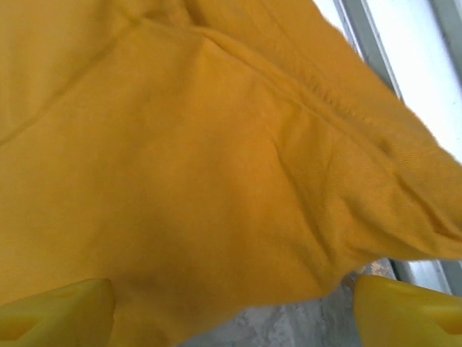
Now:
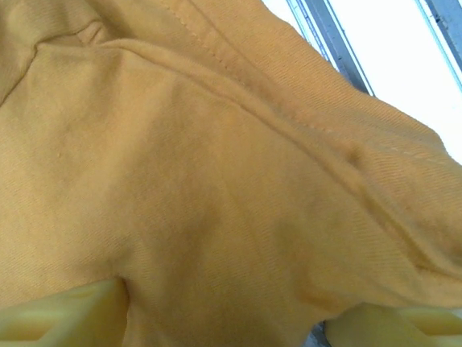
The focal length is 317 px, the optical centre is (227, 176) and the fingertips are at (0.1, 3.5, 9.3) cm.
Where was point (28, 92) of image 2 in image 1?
[117, 58]
